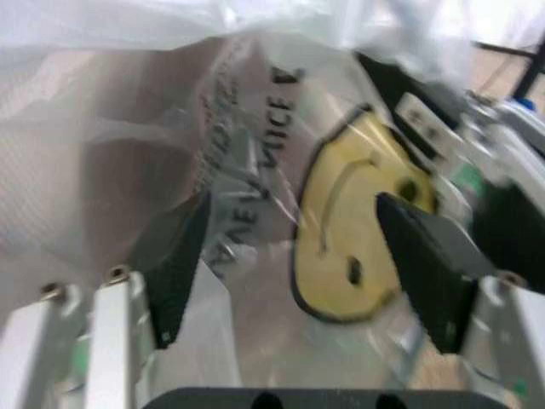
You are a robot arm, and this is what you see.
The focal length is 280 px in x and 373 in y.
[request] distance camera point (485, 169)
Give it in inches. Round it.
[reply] 5 in.
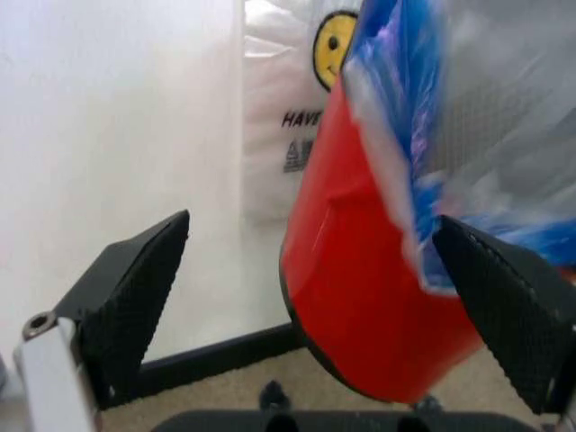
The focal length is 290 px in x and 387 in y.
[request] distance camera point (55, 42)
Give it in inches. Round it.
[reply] 12 in.
